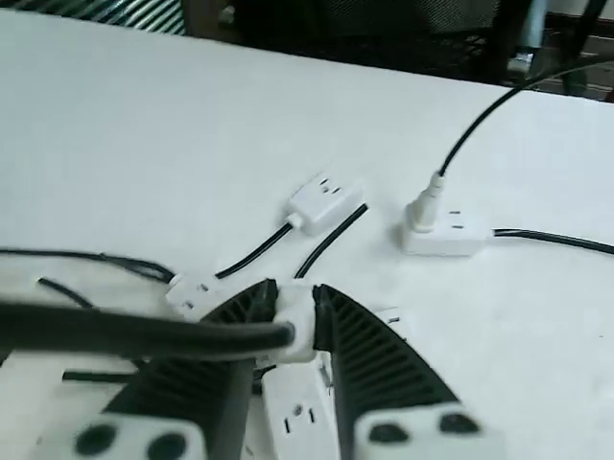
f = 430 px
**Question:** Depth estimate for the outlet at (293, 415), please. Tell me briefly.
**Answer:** I'd say 20.9 cm.

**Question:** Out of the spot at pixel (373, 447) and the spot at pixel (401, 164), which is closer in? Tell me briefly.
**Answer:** The nearer one is the spot at pixel (373, 447).

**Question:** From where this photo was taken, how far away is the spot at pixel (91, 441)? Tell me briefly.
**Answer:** Maybe 7.1 cm.

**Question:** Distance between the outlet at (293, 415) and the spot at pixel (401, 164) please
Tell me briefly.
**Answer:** That's roughly 20.6 cm.

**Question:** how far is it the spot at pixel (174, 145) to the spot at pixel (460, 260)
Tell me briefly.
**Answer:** roughly 24.0 cm

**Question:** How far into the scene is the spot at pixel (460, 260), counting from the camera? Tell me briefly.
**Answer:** Around 28.2 cm.

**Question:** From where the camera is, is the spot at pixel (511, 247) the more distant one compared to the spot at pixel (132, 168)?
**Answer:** no

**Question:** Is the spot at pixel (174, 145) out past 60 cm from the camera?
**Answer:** no

